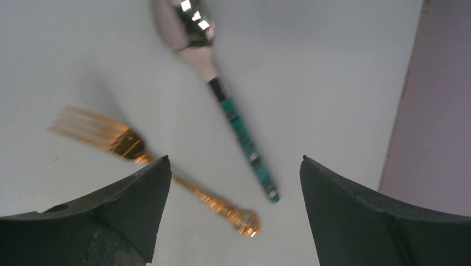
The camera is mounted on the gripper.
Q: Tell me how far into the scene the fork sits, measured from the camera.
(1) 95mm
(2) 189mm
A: (2) 189mm
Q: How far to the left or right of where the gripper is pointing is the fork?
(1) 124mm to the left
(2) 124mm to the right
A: (1) 124mm to the left
